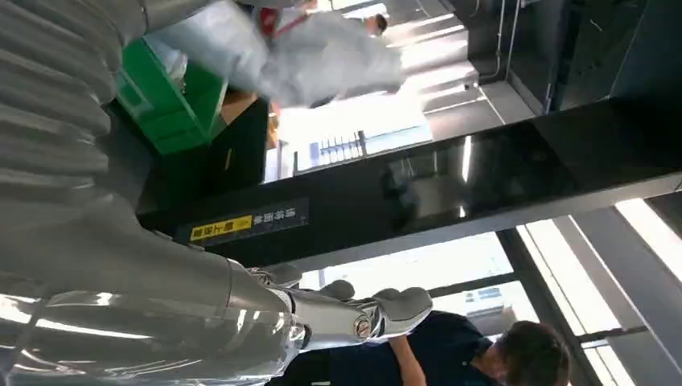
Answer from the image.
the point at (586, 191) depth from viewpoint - 14.4 inches.
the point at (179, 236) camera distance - 17.9 inches.
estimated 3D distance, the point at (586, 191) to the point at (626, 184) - 1.6 inches.
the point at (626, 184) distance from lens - 14.2 inches.
